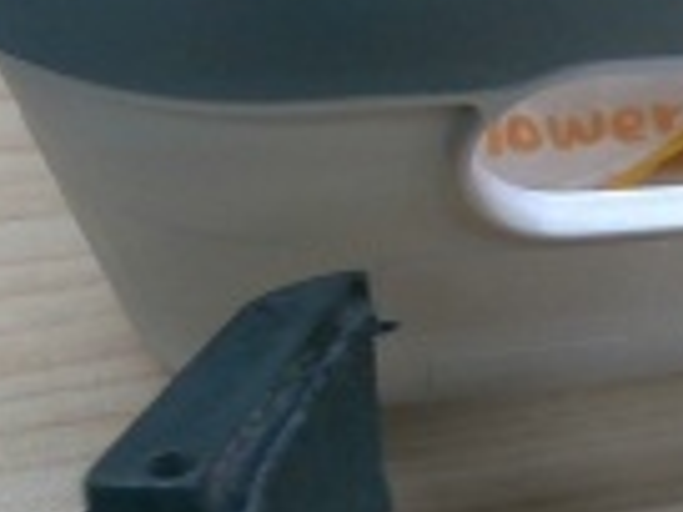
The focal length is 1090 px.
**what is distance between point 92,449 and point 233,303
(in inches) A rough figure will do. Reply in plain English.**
The Euclidean distance from point 92,449 to point 233,303 measures 2 inches.

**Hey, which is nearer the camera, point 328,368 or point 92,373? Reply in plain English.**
Of point 328,368 and point 92,373, the lower depth value goes to point 328,368.

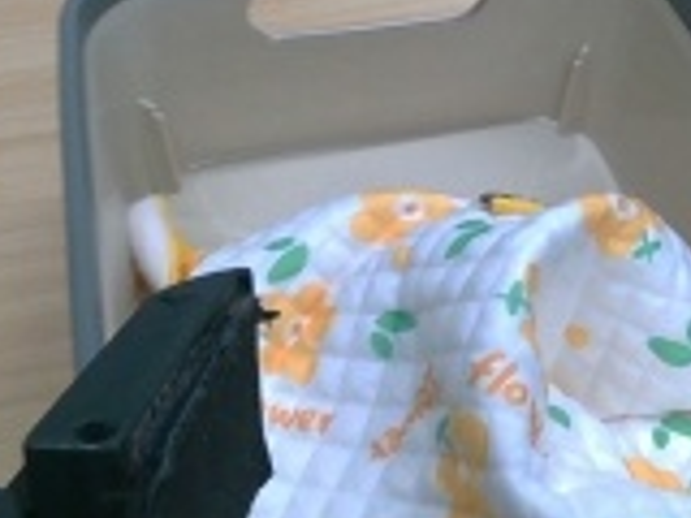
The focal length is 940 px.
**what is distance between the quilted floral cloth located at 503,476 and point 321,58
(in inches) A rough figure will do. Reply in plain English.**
The Euclidean distance from the quilted floral cloth located at 503,476 to point 321,58 measures 8 inches.

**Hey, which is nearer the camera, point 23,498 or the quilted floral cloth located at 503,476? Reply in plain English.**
Of point 23,498 and the quilted floral cloth located at 503,476, the lower depth value goes to point 23,498.

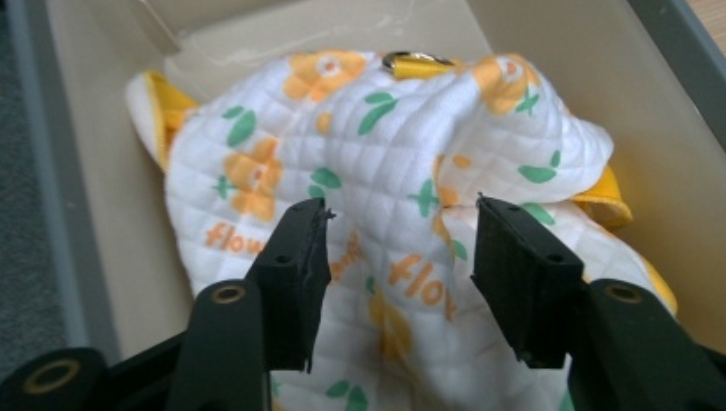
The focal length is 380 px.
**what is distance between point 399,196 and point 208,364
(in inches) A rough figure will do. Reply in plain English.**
The Euclidean distance from point 399,196 to point 208,364 measures 2 inches.

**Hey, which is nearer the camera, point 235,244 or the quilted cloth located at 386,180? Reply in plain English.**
Of point 235,244 and the quilted cloth located at 386,180, the lower depth value goes to the quilted cloth located at 386,180.

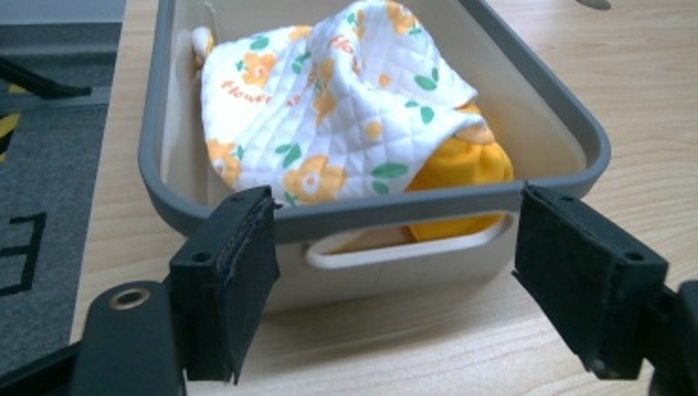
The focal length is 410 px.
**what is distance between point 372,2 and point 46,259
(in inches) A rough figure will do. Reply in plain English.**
The Euclidean distance from point 372,2 to point 46,259 measures 37 inches.

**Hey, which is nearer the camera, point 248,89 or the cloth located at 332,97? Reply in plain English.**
Of point 248,89 and the cloth located at 332,97, the lower depth value goes to the cloth located at 332,97.

